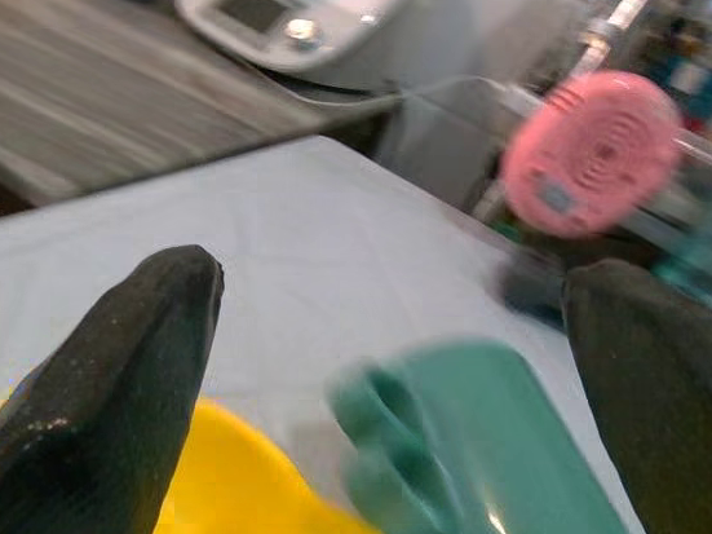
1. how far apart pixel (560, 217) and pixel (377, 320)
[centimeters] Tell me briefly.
Around 23.8 cm, point to point.
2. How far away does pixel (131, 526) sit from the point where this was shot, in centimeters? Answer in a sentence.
That's 6.7 cm.
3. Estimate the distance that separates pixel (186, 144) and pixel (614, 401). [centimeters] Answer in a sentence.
I get 40.2 cm.
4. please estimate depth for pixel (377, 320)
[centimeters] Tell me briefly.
Around 33.6 cm.
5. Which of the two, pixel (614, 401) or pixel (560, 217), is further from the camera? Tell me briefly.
Pixel (560, 217), by depth.
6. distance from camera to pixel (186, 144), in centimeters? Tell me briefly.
42.4 cm, roughly.
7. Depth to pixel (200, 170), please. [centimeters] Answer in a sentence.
It's 40.3 cm away.
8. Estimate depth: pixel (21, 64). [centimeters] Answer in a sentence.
Its depth is about 41.5 cm.
